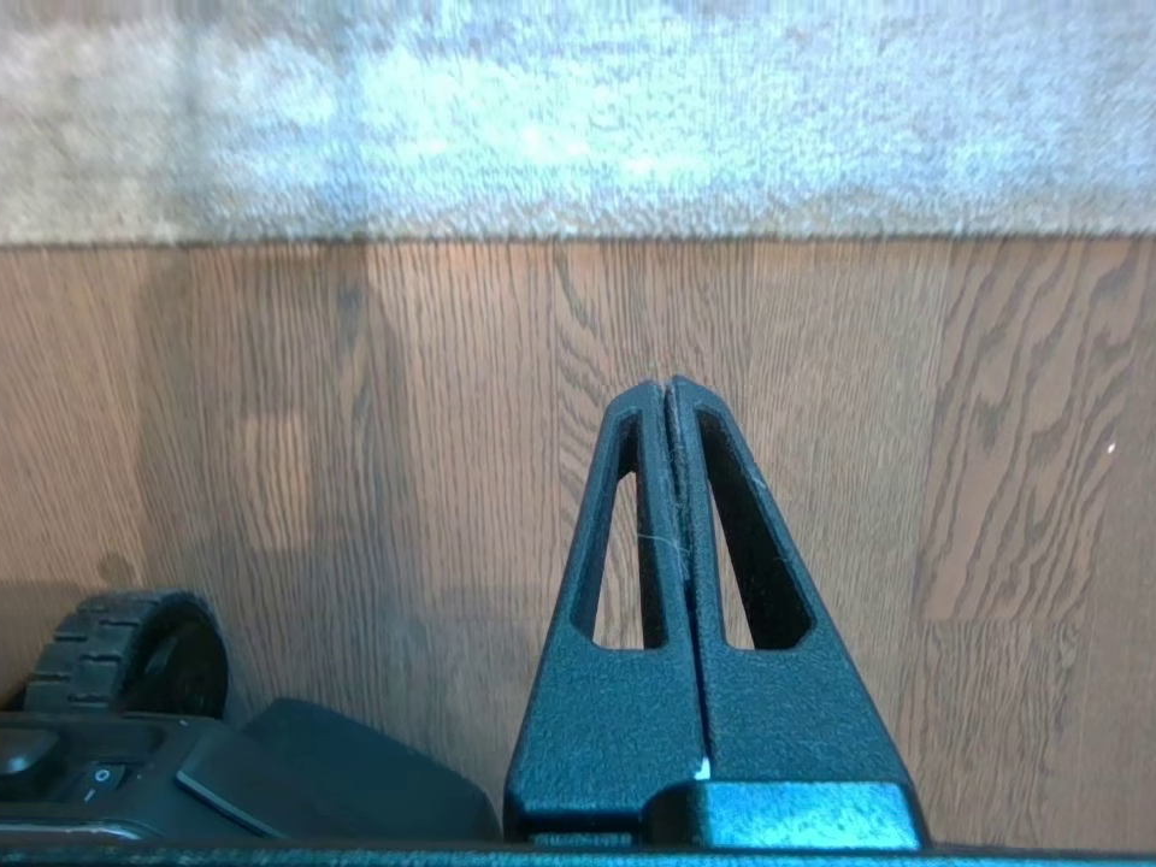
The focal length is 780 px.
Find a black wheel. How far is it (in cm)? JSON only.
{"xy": [131, 658], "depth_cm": 46.9}
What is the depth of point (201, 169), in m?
0.47
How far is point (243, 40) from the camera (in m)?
0.45
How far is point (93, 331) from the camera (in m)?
0.51
